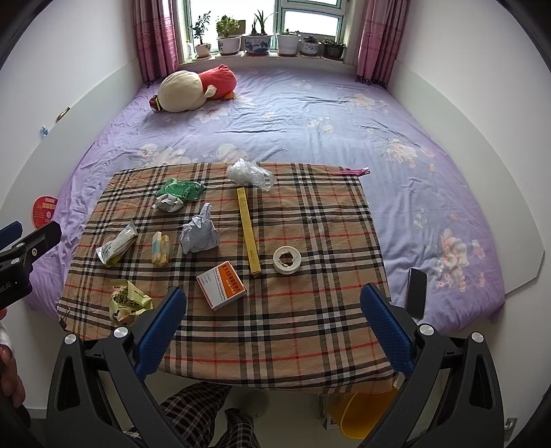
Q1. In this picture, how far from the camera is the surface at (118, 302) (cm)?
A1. 21.5 cm

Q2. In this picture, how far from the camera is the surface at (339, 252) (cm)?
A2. 31.1 cm

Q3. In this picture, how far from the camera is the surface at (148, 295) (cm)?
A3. 25.9 cm

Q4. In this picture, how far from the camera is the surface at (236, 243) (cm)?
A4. 31.4 cm

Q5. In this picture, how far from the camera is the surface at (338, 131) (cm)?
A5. 95.9 cm

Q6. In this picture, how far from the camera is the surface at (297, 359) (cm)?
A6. 22.4 cm

